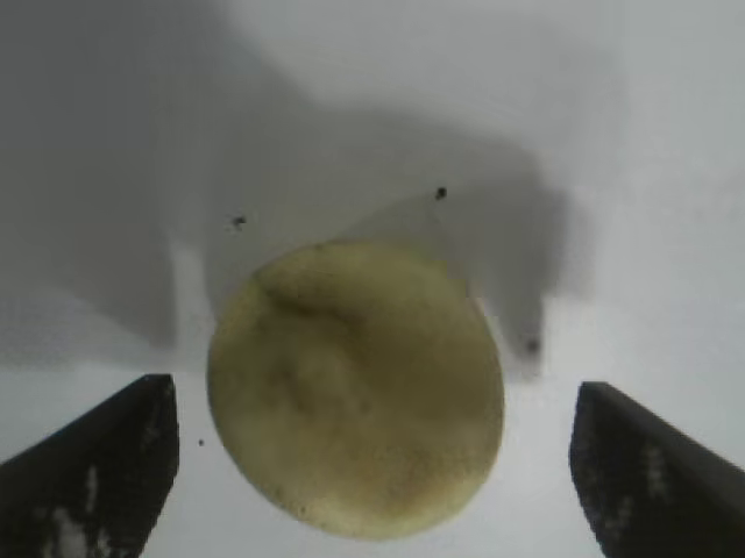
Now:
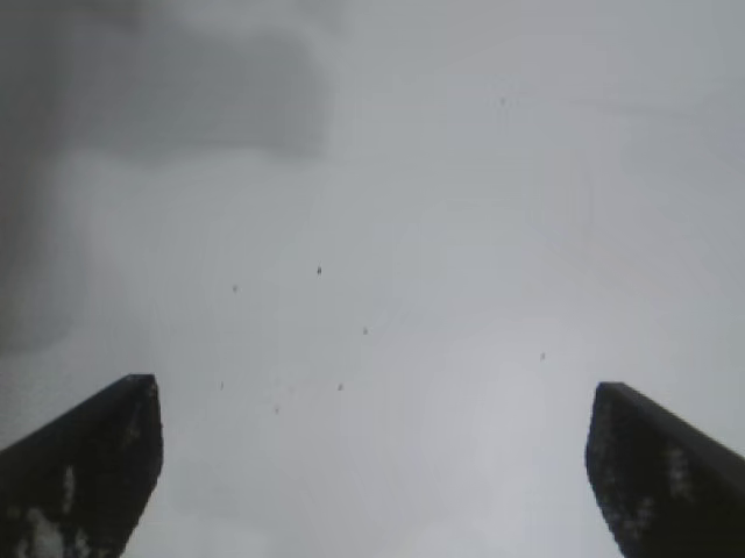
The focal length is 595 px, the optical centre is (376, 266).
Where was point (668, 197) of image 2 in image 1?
out of view
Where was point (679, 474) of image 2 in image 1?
on the gripper
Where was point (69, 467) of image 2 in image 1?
on the gripper
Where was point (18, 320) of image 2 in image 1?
out of view
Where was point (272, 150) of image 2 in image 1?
out of view
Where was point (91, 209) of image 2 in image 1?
out of view
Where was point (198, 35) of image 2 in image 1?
out of view
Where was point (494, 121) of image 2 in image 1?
out of view
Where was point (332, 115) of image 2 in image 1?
out of view
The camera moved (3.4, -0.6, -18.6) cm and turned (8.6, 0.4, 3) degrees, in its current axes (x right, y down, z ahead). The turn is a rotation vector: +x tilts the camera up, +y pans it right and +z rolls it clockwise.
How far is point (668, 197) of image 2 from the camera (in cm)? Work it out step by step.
Match in image 1: out of view, so can't triangulate
Depth by eye ≈ 33.8 cm
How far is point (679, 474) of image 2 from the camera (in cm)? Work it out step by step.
Match in image 1: it moves with the camera, so can't triangulate
Depth by eye ≈ 9.2 cm
